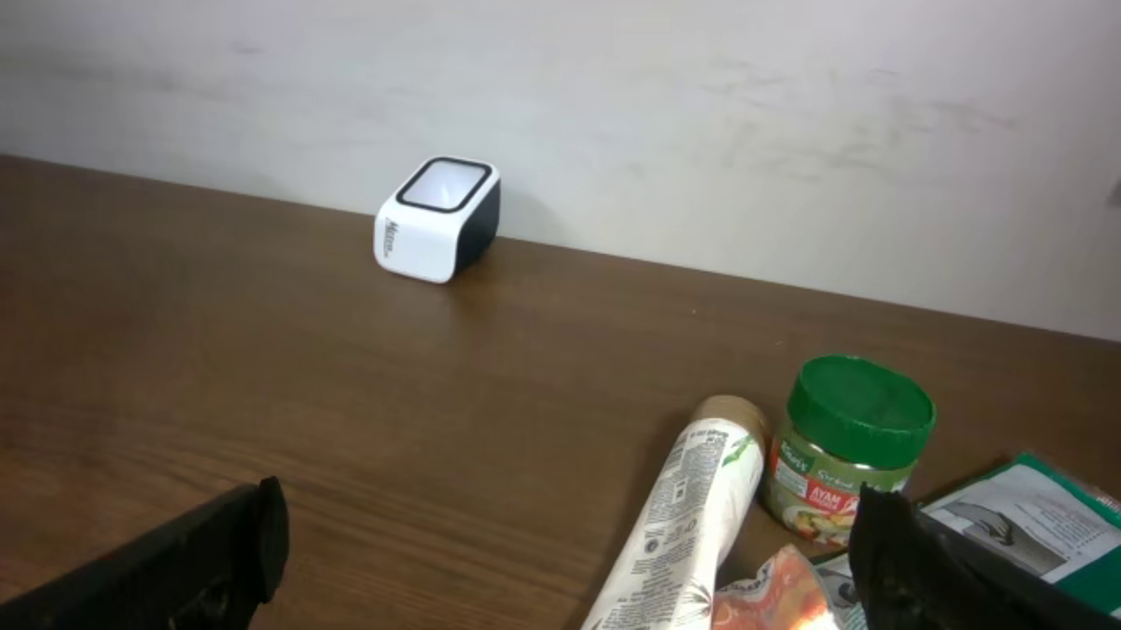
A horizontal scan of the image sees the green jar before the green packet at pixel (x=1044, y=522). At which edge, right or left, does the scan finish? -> right
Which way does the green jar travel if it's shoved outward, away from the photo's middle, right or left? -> right
